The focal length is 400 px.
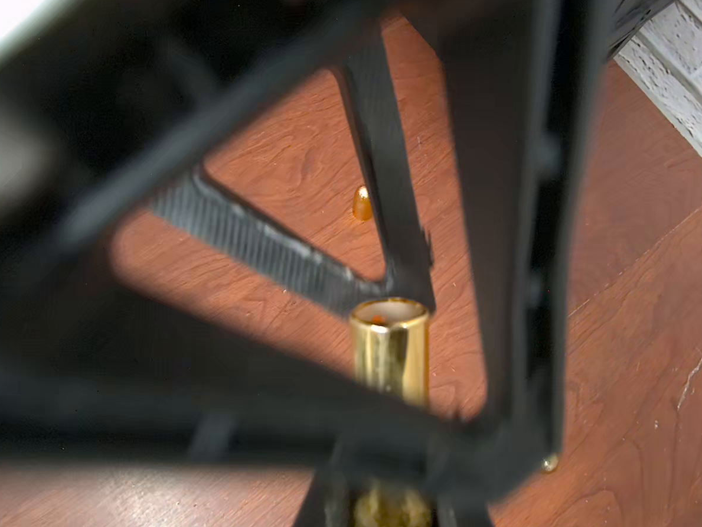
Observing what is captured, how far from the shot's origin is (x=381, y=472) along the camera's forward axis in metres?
0.065

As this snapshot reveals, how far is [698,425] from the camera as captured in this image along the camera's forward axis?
30.7cm

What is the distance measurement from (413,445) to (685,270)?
0.416 meters

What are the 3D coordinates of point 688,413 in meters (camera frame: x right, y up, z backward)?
(0.286, -0.119, -0.310)

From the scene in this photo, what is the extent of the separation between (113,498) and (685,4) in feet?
2.093

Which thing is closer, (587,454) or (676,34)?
(587,454)

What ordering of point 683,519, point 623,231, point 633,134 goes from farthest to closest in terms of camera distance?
point 633,134 > point 623,231 > point 683,519

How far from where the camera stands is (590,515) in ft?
0.963

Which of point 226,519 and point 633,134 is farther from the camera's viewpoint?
point 633,134

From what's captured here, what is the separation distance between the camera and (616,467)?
301 millimetres

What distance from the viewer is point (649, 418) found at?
0.310 meters

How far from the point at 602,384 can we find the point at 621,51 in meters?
0.366

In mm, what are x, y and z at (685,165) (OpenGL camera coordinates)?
(353, 96, -370)

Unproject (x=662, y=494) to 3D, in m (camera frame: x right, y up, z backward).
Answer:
(0.246, -0.169, -0.296)

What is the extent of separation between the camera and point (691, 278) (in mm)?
339

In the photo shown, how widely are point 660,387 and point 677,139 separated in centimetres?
24.8

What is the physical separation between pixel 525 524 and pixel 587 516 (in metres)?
0.049

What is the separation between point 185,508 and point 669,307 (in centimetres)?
42.1

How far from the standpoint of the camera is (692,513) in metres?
0.292

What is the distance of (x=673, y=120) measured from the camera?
1.342 ft

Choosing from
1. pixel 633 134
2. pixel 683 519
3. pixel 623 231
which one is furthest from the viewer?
pixel 633 134

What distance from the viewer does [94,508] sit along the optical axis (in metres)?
0.304

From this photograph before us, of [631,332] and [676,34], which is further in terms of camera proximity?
[676,34]
